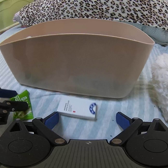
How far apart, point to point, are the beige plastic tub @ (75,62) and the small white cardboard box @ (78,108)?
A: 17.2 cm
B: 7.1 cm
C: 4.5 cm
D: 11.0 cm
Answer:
B
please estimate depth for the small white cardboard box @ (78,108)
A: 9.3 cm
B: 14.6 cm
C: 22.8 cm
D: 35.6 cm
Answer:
B
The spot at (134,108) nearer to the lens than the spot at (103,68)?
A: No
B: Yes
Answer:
A
